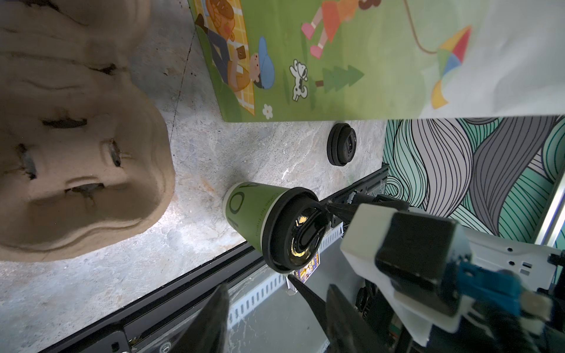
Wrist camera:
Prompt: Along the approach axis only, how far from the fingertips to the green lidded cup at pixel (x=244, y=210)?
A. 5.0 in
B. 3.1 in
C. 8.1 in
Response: A.

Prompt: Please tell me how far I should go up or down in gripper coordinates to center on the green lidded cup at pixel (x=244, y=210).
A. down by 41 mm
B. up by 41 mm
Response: A.

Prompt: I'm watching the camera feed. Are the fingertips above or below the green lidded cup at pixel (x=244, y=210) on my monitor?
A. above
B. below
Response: B.

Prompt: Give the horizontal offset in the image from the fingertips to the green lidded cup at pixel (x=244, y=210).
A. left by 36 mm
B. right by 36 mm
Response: A.

